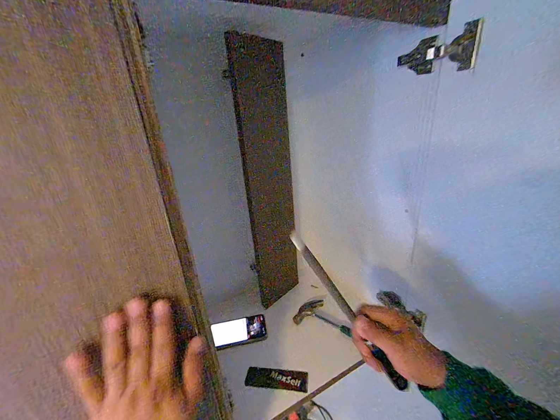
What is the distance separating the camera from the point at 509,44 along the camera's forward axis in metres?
0.279

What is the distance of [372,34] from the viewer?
1.607 feet

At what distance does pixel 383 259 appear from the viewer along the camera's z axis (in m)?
0.608

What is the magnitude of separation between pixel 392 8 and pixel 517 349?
2.131ft

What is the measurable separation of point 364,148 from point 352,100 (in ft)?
0.384

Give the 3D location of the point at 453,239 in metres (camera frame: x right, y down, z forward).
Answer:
(0.306, 0.053, 0.424)

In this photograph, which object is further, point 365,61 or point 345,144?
point 345,144

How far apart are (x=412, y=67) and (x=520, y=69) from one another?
20.2cm

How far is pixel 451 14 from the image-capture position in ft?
1.168

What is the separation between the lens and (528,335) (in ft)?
1.305

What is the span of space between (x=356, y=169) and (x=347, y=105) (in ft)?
0.523

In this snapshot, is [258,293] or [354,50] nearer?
[354,50]

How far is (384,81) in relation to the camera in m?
0.495

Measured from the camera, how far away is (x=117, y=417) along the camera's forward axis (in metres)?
0.232

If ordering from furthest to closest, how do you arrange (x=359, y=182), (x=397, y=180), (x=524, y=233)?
(x=359, y=182) → (x=397, y=180) → (x=524, y=233)

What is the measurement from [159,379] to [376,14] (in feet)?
2.225

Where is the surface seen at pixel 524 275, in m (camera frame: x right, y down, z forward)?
(0.350, 0.094, 0.345)

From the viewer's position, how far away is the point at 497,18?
30.4 cm

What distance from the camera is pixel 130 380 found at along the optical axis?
0.239 m

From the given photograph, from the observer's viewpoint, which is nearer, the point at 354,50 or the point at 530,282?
the point at 530,282

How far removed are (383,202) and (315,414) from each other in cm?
87.4

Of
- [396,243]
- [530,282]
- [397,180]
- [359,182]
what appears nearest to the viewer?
[530,282]

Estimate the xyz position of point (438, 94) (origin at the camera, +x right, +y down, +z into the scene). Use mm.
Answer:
(269, -196, 408)
